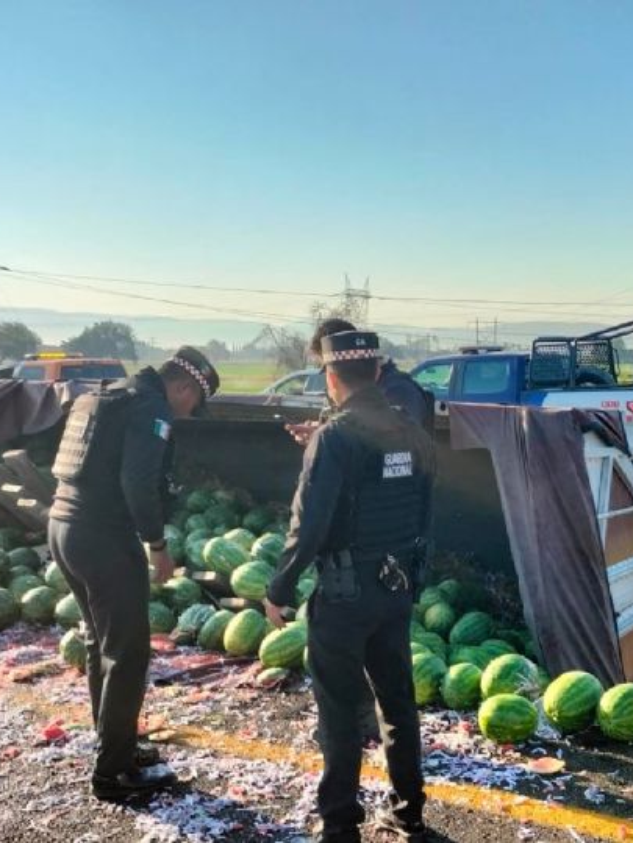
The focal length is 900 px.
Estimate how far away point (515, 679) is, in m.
5.191
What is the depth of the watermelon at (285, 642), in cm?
581.6
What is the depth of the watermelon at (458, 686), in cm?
529.3
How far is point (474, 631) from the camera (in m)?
6.516
